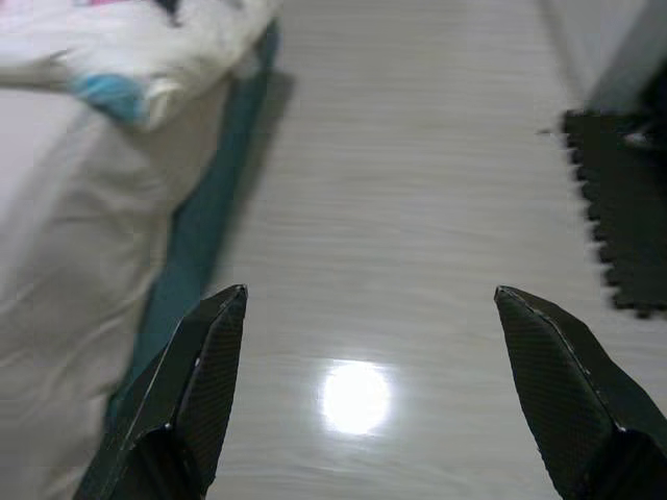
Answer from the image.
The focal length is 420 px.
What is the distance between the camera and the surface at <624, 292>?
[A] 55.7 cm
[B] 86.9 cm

[B] 86.9 cm

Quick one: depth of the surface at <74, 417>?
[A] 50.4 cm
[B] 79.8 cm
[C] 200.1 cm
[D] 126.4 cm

[A] 50.4 cm

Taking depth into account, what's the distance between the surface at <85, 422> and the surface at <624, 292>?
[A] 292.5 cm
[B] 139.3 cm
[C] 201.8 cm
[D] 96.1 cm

[D] 96.1 cm

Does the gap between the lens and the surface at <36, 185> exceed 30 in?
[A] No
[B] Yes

[A] No

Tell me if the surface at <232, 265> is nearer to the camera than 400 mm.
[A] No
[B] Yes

[A] No

